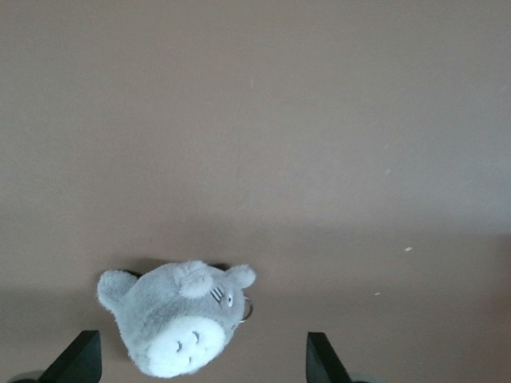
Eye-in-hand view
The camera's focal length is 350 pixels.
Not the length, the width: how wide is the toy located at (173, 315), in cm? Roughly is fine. 9 centimeters
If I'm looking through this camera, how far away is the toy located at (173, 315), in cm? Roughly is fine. 22 centimeters
